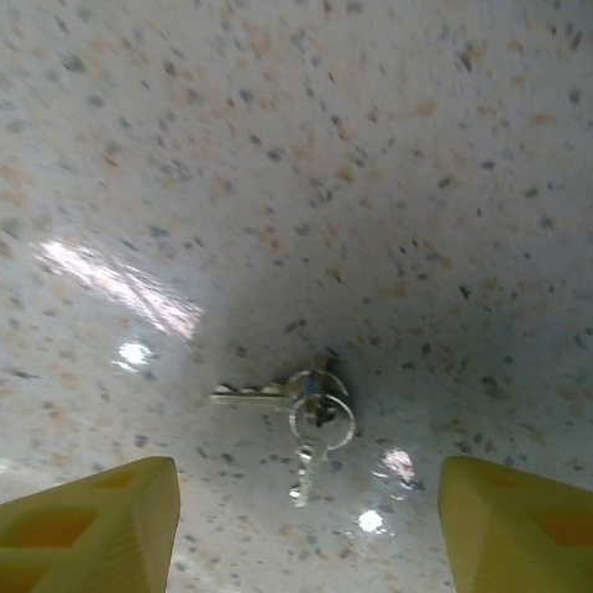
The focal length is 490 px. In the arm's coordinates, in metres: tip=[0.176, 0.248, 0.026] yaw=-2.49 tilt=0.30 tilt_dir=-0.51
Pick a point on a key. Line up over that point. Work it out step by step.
Key: at (262, 394)
Where the gripper would land: (316, 442)
Offset right in the image ≈ -0.012 m
Offset up in the image ≈ 0.010 m
Image right, in the arm's axes = (cos(yaw), sin(yaw)) = (cos(-2.49), sin(-2.49)) = (-0.795, -0.606)
Image up, in the arm's axes = (-sin(yaw), cos(yaw)) = (0.606, -0.795)
Move = offset right × image right + offset up × image up = -0.012 × (-0.795, -0.606) + 0.010 × (0.606, -0.795) = (0.016, -0.001) m
New position = tip + move = (0.176, 0.248) + (0.016, -0.001) = (0.192, 0.247) m
Distance to move = √(0.016² + (-0.001)²) = 0.016 m
Lined up before moving (within 0.02 m)? 0.016 < 0.02, so yes
